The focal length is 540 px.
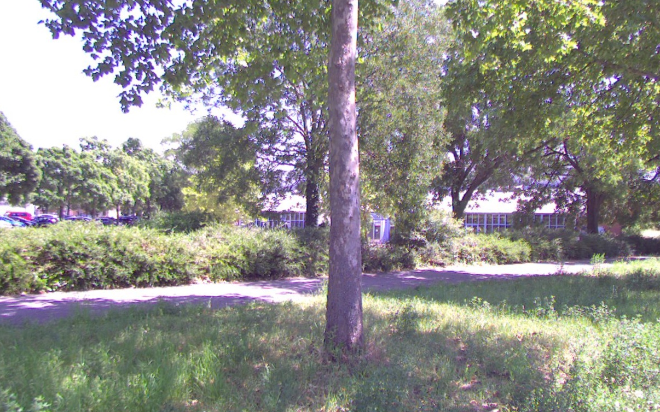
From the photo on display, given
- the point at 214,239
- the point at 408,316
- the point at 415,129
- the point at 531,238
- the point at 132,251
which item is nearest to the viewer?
the point at 408,316

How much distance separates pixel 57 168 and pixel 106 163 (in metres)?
11.6

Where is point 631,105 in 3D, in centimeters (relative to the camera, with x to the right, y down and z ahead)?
(882, -280, 1637)

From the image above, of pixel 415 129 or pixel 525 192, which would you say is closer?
pixel 415 129

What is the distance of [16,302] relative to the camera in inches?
357

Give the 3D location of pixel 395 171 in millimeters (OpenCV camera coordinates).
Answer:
(2356, -1174, 19783)

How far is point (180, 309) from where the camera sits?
26.2ft

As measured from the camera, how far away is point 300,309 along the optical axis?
861 centimetres

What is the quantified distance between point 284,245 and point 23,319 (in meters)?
7.96

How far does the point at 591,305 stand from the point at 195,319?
6157 mm

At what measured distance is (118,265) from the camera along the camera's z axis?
11.3 metres

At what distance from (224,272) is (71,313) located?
596cm

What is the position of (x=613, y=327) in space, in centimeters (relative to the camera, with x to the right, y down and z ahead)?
(384, 159, 744)

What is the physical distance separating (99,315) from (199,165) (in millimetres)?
16678

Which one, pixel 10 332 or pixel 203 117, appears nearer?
pixel 10 332

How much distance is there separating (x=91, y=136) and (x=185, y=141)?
4885 centimetres

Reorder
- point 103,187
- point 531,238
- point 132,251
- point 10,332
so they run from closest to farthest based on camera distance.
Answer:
point 10,332 < point 132,251 < point 531,238 < point 103,187

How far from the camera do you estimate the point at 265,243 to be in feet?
46.4

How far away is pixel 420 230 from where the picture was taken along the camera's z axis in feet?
66.9

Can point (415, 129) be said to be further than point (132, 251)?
Yes

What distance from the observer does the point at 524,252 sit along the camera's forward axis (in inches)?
906

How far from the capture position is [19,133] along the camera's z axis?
3822cm

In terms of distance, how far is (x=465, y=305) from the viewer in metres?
8.38
